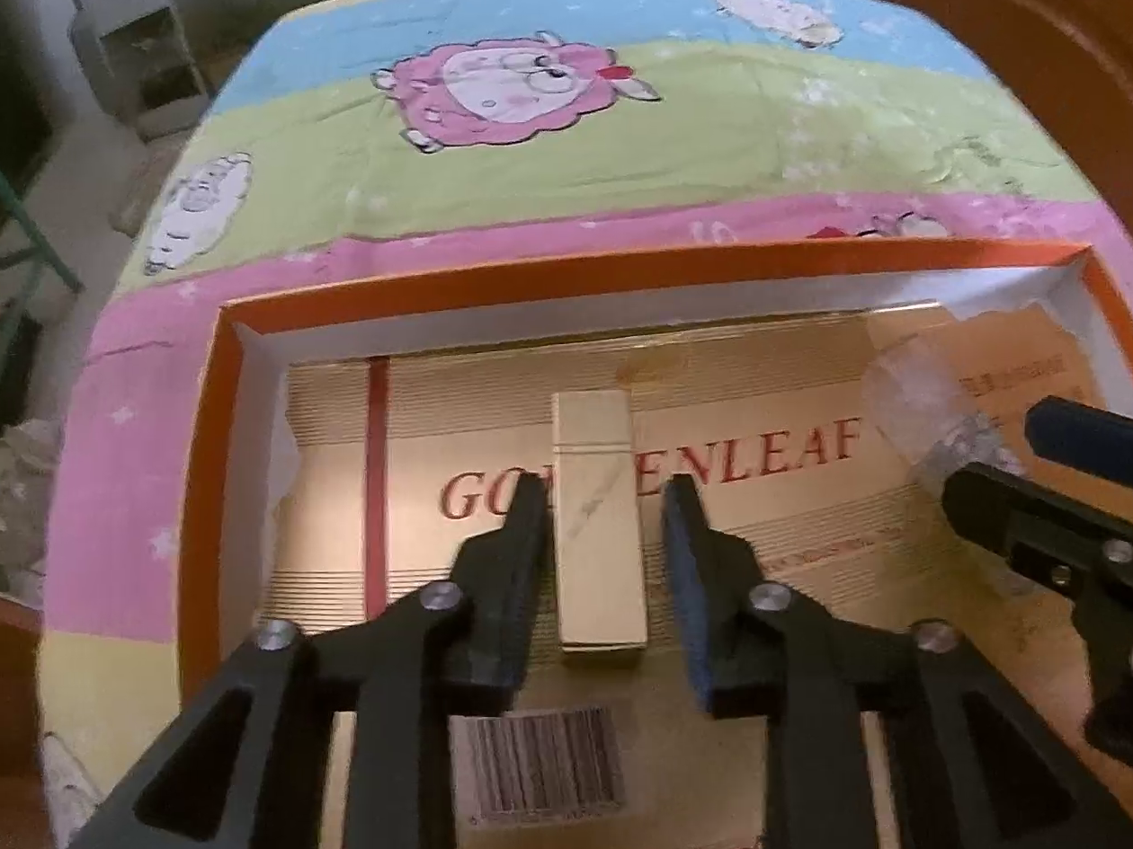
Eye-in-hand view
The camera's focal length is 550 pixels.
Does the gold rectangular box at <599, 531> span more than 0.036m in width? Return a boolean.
False
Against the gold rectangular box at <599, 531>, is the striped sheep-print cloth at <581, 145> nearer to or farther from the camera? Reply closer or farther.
Farther.
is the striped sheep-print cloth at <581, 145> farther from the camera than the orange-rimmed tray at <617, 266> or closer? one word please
Farther.
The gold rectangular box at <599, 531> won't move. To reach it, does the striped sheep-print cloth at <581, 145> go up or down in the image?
Down.
